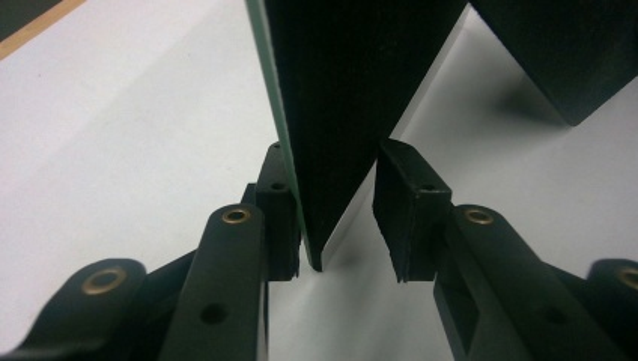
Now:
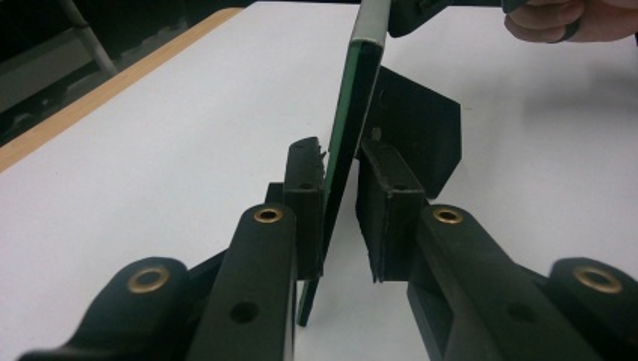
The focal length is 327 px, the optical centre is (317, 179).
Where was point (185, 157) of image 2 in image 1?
[193, 55]
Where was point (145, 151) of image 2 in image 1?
[143, 48]
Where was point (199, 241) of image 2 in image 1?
[205, 166]
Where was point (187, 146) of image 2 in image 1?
[195, 41]
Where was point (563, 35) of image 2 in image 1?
out of view
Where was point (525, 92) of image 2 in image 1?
out of view
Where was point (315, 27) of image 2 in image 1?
out of view
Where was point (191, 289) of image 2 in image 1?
on the gripper
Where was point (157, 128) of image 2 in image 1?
[159, 20]
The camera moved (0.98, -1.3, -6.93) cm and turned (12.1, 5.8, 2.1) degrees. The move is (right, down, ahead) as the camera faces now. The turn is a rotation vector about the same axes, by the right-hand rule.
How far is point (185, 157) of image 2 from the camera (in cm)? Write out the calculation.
In image 1: (193, 55)
Lens distortion: small
Without the rotation = (193, 55) rotated by (-12.1, -5.8, -2.1) degrees = (158, 131)
Shift in x = 158 − 185 = -27 px
Pixels from centre = 158 − 317 = -159 px
Depth = (focal length × move right − pixels from centre × move ahead) / shift = (327 × 0.98 − (-159) × (-6.93)) / (-27) = (320.46 − 1101.87) / (-27) = -781.41 / (-27) = 28.9 cm
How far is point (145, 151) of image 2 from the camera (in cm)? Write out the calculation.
In image 1: (143, 48)
Lens distortion: small
Without the rotation = (143, 48) rotated by (-12.1, -5.8, -2.1) degrees = (106, 124)
Shift in x = 106 − 145 = -39 px
Pixels from centre = 106 − 317 = -211 px
Depth = (focal length × move right − pixels from centre × move ahead) / shift = (327 × 0.98 − (-211) × (-6.93)) / (-39) = (320.46 − 1462.23) / (-39) = -1141.77 / (-39) = 29.3 cm
